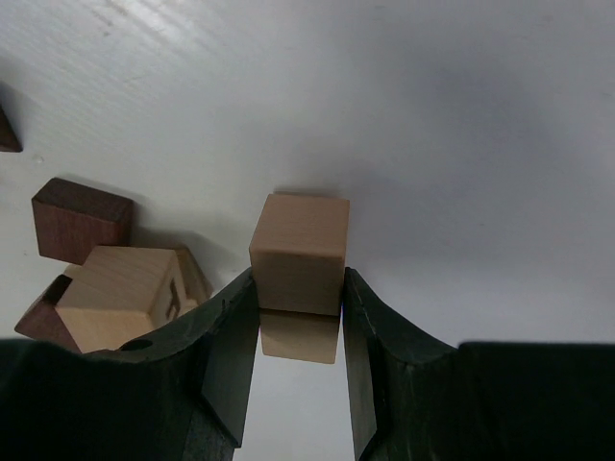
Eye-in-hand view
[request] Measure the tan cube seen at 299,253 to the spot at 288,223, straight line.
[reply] approximately 1.4cm
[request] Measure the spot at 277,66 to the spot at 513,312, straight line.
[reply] approximately 16.2cm
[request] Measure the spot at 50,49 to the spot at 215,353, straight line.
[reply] approximately 10.2cm
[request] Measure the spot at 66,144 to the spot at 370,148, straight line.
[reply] approximately 10.6cm
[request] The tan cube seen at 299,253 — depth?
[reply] approximately 11.7cm
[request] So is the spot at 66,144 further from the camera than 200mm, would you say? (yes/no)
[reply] no
